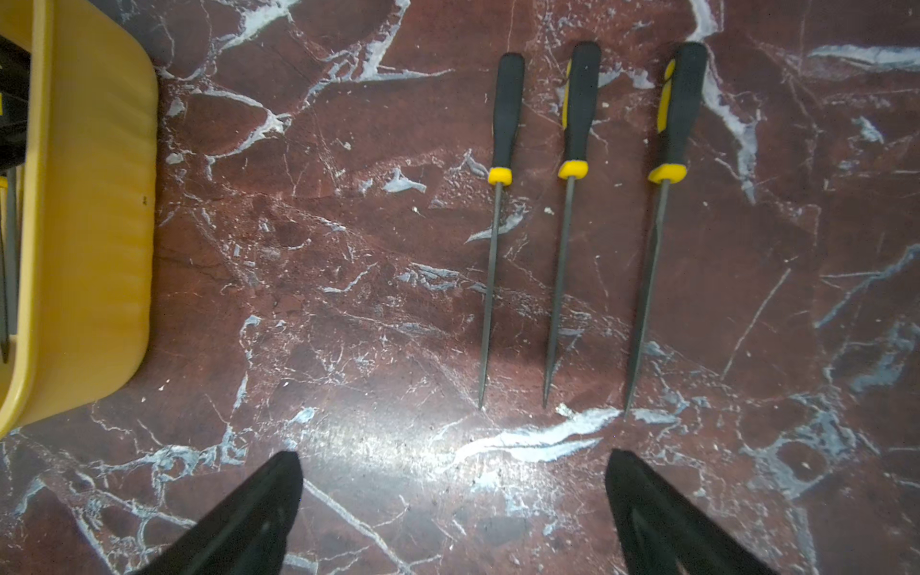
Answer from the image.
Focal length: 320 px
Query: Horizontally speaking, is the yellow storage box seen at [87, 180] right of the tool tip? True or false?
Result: False.
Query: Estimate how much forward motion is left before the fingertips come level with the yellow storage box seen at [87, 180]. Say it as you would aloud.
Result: Eleven centimetres.
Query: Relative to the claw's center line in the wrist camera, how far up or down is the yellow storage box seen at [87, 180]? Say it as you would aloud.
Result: Up six centimetres.
